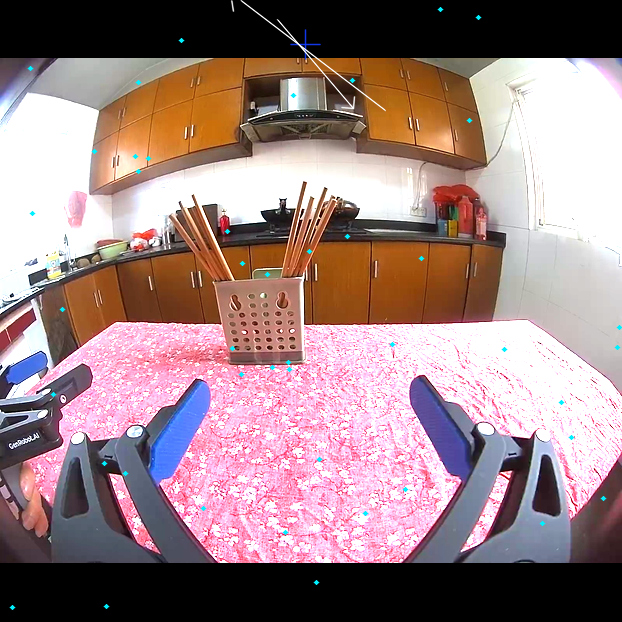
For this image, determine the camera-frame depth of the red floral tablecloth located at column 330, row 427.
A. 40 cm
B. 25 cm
B
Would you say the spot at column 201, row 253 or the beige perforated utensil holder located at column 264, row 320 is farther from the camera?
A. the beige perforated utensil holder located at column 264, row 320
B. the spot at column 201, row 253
A
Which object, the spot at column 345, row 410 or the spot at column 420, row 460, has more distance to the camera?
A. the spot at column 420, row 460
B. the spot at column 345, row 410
B
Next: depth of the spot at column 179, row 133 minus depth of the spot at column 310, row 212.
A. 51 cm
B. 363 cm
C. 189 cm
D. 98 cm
D
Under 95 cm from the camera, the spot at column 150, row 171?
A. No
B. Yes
A
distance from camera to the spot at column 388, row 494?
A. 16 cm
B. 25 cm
A
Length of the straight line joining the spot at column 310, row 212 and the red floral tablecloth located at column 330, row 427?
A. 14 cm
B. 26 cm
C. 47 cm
B
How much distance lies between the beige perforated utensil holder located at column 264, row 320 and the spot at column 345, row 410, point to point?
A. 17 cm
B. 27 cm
A
